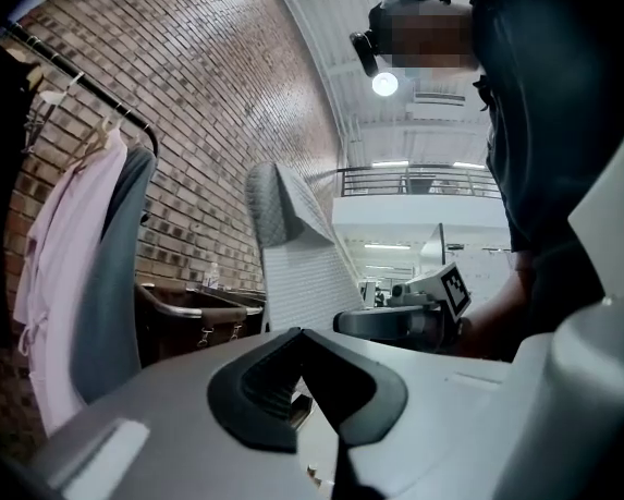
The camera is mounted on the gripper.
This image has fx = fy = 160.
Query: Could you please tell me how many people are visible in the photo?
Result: One person
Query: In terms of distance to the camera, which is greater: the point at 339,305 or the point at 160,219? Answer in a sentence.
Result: That would be the point at 160,219.
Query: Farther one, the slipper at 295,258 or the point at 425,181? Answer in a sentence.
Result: I think the point at 425,181.
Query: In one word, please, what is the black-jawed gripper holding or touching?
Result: Slipper
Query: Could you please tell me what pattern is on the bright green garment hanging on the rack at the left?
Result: It's pale pink, not green
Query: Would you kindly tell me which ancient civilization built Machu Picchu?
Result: Machu Picchu was built by the Inca in the 15th century.
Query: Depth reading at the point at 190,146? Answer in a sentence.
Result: It's about 0.63 m away.
